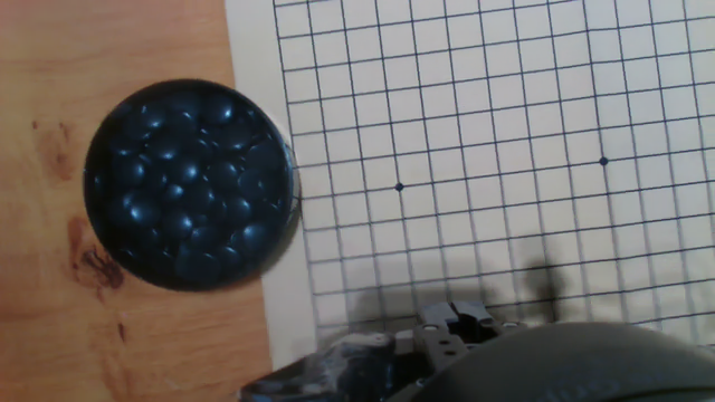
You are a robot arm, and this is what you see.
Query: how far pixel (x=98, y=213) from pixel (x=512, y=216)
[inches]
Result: Straight line: 10.7 inches.
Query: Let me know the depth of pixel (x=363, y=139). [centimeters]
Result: Looks like 35.6 centimeters.
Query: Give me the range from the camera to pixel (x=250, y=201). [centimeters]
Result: Somewhere near 31.9 centimeters.
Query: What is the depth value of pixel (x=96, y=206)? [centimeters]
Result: 31.7 centimeters, roughly.
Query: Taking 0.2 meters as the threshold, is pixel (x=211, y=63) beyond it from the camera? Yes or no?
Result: Yes.
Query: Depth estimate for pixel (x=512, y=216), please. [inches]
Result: 13.9 inches, roughly.
